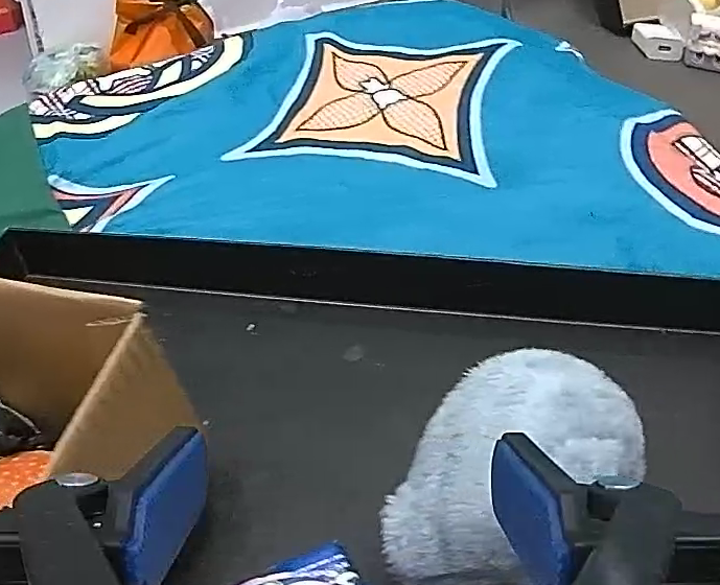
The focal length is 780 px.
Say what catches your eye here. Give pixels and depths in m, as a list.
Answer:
- bed [535, 155]: 0.468 m

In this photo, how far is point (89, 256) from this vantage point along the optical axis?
0.40m

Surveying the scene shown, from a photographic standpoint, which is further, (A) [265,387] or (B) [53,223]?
(B) [53,223]

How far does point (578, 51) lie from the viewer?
25.70 inches

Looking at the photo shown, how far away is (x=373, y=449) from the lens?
316mm

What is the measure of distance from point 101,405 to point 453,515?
0.369 feet

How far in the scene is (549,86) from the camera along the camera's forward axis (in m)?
0.52

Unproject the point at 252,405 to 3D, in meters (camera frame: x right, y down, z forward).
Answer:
(-0.047, 0.050, 0.341)

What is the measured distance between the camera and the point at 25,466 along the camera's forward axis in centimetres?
27.5

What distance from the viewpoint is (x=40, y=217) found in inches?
18.68

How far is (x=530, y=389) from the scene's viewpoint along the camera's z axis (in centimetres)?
23.8

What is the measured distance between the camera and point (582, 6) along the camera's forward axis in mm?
700

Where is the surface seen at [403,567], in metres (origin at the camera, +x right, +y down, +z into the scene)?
(0.014, 0.090, 0.242)

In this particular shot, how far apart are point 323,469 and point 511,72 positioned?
346mm

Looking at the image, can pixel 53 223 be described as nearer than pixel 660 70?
Yes

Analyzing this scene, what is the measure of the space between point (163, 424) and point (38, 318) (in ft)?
0.21

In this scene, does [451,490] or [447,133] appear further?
[447,133]

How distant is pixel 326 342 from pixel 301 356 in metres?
0.01
